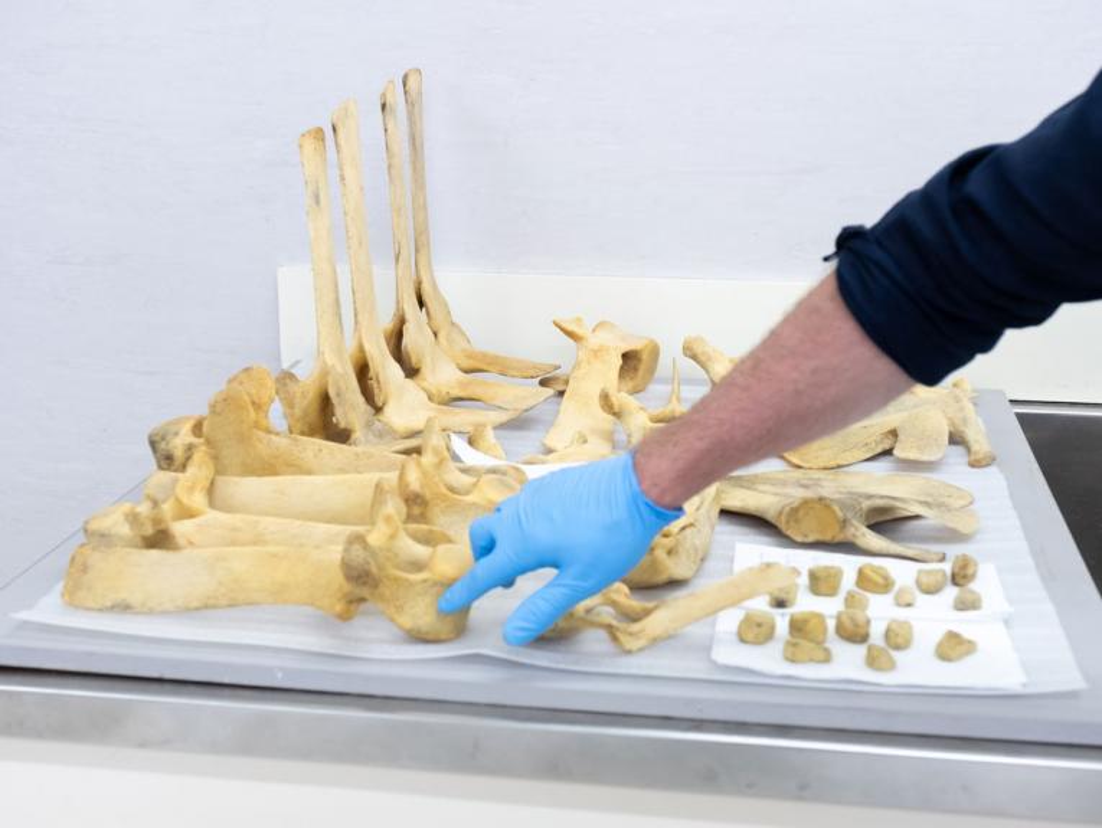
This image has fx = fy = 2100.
Whats the length of the beige bone near (368, 329)
Use m. Roughly is fine. 0.3 meters
Ignore everything else; how wide is the blue nitrile glove near (563, 540) in m? Roughly is fine. 0.1 meters
which one closer to camera, the beige bone near (368, 329) or the blue nitrile glove near (563, 540)? the blue nitrile glove
